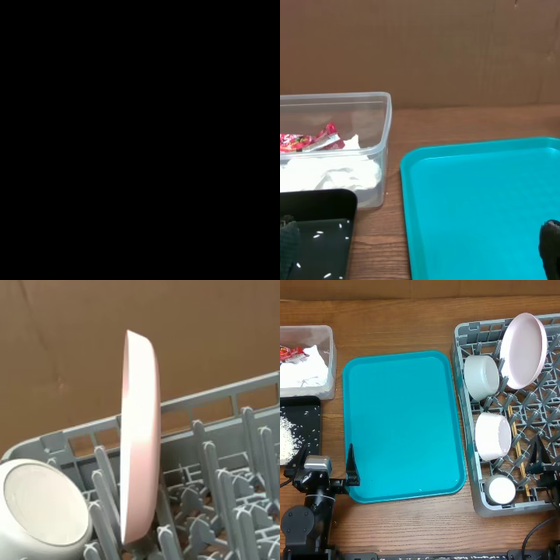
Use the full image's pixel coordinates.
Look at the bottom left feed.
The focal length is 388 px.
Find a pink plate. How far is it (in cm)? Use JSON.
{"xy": [138, 434], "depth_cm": 26.9}
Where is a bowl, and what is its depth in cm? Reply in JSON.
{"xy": [28, 522], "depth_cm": 29.4}
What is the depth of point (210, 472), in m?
0.42
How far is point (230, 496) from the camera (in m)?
0.36
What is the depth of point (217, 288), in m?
0.54
